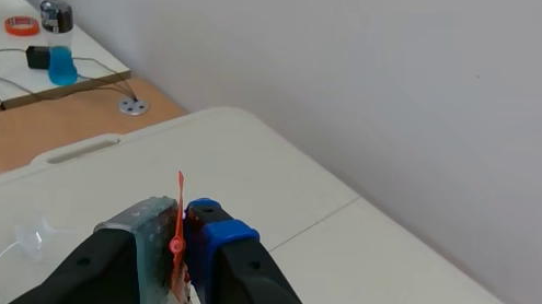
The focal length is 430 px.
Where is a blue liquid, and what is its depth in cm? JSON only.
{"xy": [61, 70], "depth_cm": 104.1}
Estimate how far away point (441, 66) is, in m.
0.571
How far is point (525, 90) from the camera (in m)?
0.512
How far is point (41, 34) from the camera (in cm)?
120.5
